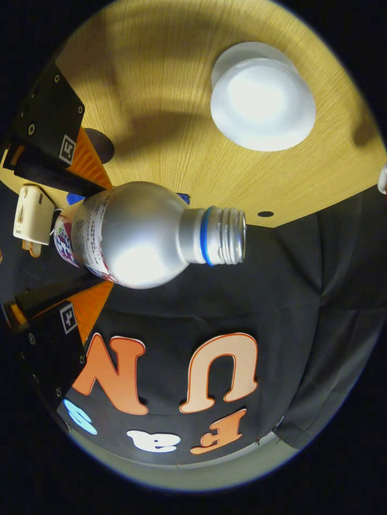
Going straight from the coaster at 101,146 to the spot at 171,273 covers 0.23 m.
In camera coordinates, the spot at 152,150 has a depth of 0.21 m.
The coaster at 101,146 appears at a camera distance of 0.18 m.
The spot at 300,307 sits 0.48 m from the camera.
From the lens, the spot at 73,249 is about 0.09 m away.
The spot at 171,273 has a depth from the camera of 0.09 m.
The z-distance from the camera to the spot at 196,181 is 0.30 m.
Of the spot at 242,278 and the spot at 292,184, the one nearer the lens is the spot at 292,184.
